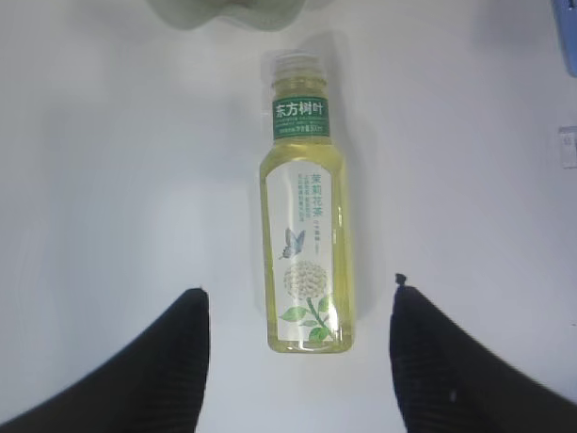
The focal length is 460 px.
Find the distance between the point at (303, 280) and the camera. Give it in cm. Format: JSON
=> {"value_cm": 30.8}
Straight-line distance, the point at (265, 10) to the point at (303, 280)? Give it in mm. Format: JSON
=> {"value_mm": 209}
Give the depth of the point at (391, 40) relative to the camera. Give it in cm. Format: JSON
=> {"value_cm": 35.5}
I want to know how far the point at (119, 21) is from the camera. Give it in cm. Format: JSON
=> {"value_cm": 38.8}
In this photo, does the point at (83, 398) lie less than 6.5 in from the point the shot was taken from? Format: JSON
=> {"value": true}
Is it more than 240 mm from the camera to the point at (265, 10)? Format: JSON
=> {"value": true}
